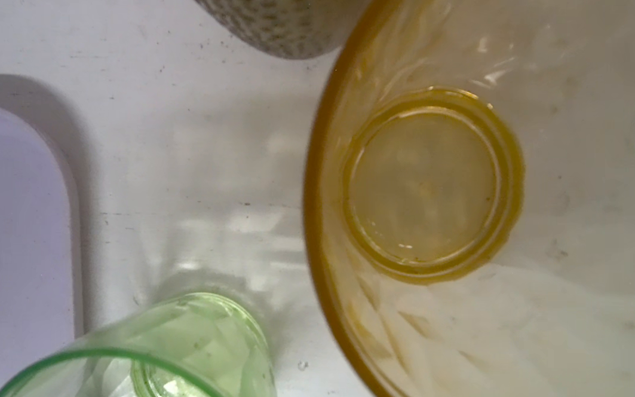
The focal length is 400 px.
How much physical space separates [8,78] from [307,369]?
0.16 metres

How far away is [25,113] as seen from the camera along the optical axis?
0.14m

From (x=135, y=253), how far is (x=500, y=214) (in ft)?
0.44

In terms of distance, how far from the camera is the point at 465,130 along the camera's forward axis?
0.490 feet

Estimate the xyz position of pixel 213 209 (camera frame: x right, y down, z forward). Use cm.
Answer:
(-4.0, 0.4, 15.0)

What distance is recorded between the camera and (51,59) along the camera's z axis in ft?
0.47

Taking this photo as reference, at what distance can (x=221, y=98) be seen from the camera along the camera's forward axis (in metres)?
0.15

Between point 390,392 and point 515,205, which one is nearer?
point 390,392

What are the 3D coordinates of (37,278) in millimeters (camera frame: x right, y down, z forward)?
(-112, 30, 145)

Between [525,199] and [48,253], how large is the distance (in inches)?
7.03

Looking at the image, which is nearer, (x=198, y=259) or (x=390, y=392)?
(x=390, y=392)

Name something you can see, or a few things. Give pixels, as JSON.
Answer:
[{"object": "amber glass", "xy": [587, 294]}]

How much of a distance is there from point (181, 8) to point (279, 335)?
0.12 meters

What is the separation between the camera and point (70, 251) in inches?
5.60

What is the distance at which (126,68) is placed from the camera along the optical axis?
0.15 m

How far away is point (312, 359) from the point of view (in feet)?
0.51

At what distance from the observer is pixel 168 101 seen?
0.484ft
